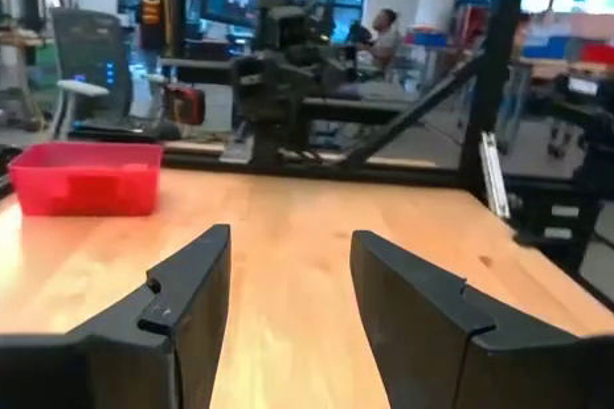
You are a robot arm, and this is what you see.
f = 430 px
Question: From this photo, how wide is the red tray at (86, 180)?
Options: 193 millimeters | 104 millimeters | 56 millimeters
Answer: 193 millimeters

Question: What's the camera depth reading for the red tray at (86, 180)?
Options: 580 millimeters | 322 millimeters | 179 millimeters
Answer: 580 millimeters

